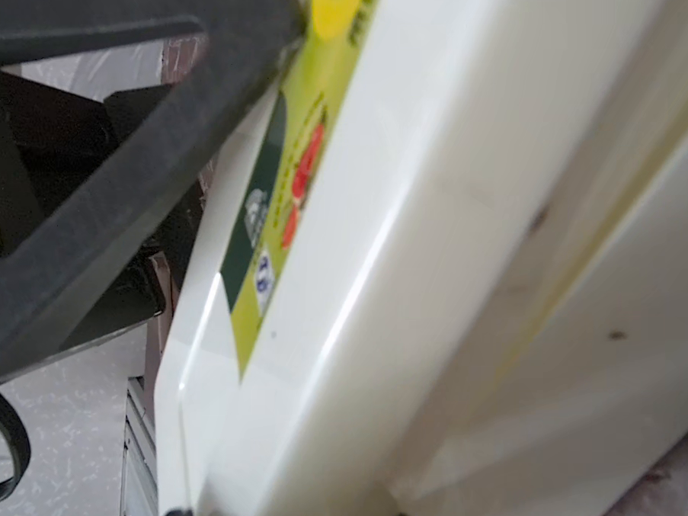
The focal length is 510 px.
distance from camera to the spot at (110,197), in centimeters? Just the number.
8.0
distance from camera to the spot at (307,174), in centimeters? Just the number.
7.6
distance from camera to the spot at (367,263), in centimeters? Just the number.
6.0
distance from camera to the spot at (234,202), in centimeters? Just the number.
10.4
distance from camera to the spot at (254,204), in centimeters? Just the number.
9.5
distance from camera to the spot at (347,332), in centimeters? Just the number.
6.3
